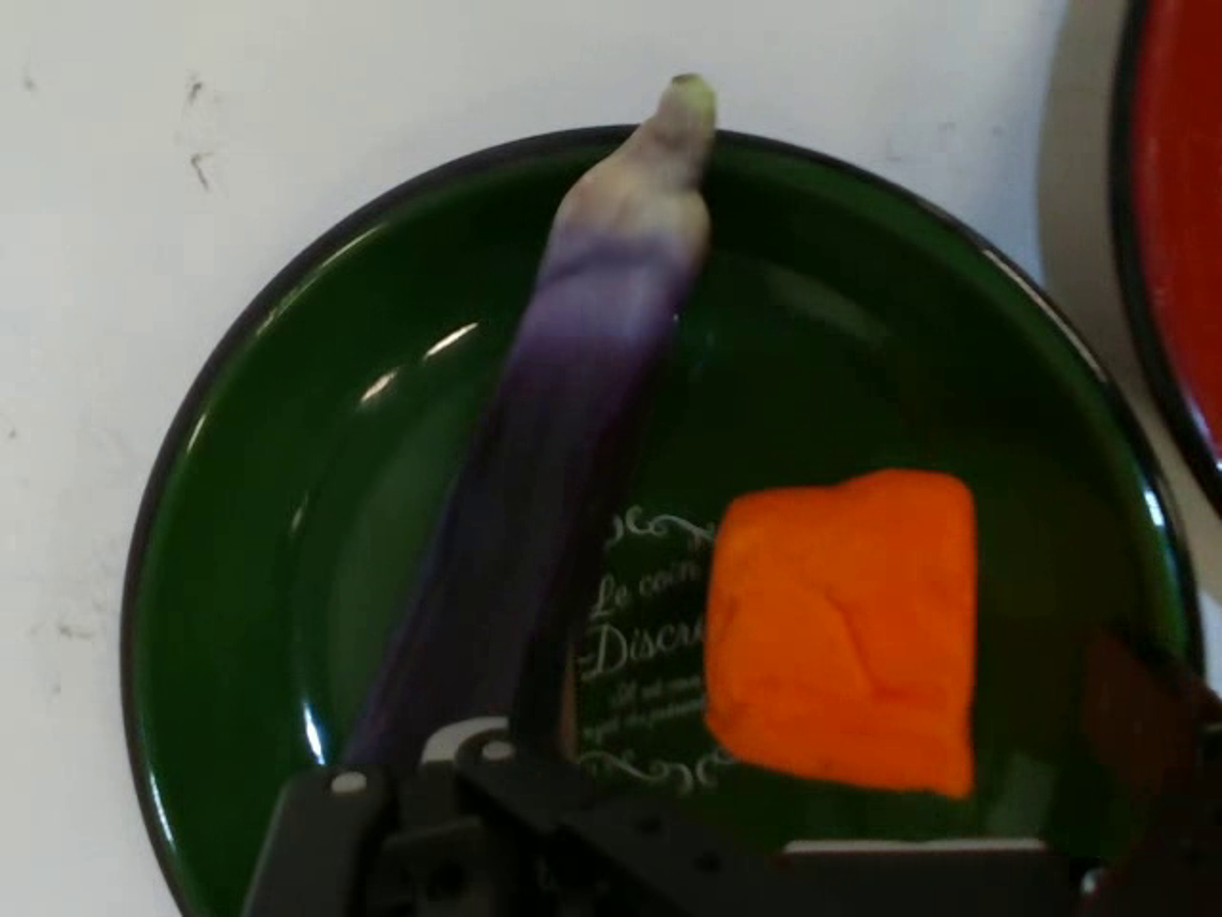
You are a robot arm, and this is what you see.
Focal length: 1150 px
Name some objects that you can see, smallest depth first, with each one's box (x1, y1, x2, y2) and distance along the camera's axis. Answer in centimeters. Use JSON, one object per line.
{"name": "orange block", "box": [705, 470, 976, 799], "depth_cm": 20.5}
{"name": "red plate", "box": [1111, 0, 1222, 512], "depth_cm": 22.2}
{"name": "purple eggplant", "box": [344, 76, 714, 774], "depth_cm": 23.5}
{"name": "green plate", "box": [122, 128, 1201, 917], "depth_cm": 25.4}

